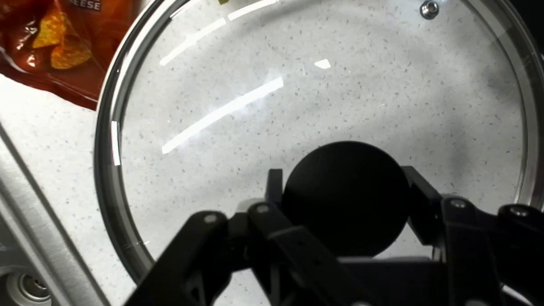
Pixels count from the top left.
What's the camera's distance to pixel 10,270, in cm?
About 48.7 cm.
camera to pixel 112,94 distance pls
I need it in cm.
About 18.2 cm.
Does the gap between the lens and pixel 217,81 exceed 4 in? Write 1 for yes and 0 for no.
1
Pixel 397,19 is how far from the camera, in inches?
About 10.4 in.
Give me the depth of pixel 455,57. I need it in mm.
About 271 mm.
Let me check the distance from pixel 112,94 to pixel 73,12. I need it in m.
About 0.090 m.
